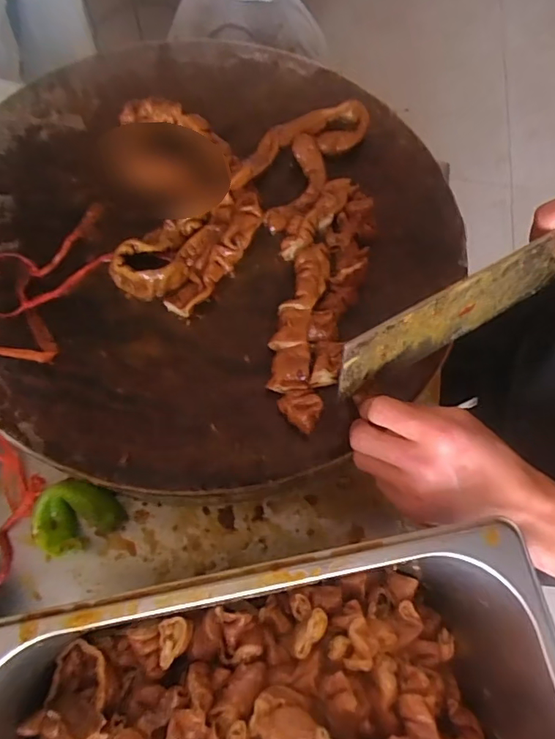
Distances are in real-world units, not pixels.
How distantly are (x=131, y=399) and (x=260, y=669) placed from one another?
209mm

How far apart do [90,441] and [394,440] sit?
216 millimetres

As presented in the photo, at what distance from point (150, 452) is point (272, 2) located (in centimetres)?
58.3

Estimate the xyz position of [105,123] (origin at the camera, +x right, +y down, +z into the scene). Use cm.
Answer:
(-16.4, -23.5, 46.1)

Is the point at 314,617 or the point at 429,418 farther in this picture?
the point at 314,617

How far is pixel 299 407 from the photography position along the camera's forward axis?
14.03 inches

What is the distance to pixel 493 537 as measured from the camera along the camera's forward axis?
27.5cm

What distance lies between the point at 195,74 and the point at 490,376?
0.440 meters

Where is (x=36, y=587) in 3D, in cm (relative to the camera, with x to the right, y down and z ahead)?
(-19.4, 17.6, 39.0)

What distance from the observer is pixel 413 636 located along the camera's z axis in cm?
35.0

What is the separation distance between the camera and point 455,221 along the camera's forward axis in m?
0.448

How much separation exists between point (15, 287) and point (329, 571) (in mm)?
324

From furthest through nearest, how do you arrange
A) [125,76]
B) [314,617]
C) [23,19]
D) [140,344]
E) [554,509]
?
[23,19], [125,76], [140,344], [314,617], [554,509]

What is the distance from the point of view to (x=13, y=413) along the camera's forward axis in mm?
360

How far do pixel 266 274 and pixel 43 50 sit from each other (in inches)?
23.32

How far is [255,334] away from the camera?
39.0cm

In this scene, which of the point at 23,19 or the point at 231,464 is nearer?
the point at 231,464

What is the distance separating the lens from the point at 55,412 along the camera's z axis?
1.182 feet

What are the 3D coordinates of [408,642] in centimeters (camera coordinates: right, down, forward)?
(9.5, 19.7, 34.9)

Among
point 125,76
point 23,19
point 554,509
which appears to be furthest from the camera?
point 23,19

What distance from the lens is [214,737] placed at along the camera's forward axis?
0.296 m

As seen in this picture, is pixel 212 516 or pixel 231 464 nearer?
pixel 231 464

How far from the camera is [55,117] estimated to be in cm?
46.4
